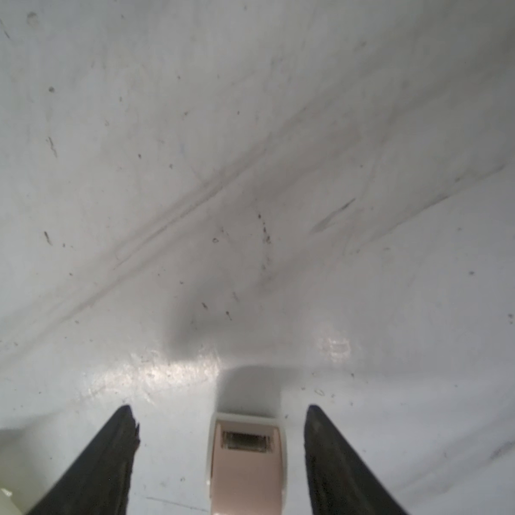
### How far do I shift left or right to line up with the pink stapler? Use a full sentence.
The lateral move that lines the hand up with the pink stapler is 0.9 cm to the right.

### As viewed from the wrist camera, by how much is the pink stapler above or below the gripper's line? Use a full sentence.
Viewed through the wrist-mounted camera, the pink stapler is displaced vertically from the gripper's boresight by 1.5 cm down.

### From this vantage point, how far off is the pink stapler? Use a full sentence.
The pink stapler lies at roughly 9.8 cm from the camera.

